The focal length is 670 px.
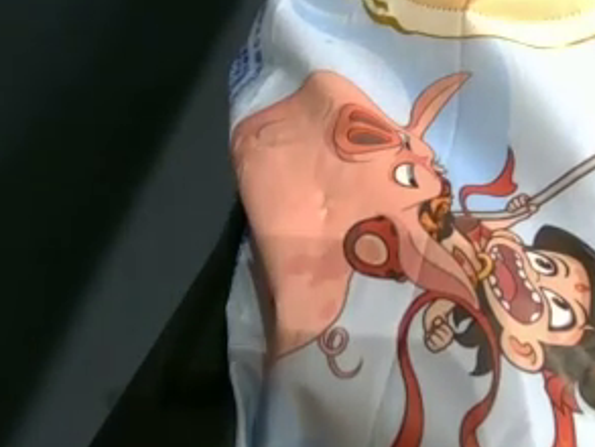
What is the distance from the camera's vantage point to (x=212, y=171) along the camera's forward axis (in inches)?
9.07

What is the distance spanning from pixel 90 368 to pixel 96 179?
0.219 ft

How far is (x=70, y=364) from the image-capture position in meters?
0.211

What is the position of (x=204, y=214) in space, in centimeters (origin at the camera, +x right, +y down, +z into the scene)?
(-2.9, -0.3, 22.3)

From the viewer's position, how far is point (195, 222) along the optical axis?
222mm

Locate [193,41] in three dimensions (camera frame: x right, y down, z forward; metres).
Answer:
(-0.038, -0.068, 0.260)

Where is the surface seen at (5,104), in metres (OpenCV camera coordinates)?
(-0.106, -0.044, 0.262)

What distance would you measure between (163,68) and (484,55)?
0.180 metres

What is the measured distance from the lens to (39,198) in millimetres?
241

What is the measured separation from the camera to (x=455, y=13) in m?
0.102

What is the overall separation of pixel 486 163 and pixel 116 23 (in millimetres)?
213

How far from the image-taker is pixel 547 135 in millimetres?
92

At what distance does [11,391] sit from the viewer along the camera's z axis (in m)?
0.211

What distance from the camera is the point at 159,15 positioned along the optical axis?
0.882ft

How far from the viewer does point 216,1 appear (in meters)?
0.268

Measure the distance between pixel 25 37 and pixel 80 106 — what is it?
44 mm

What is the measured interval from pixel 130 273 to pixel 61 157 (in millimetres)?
56

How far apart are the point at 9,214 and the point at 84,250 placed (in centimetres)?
3.3
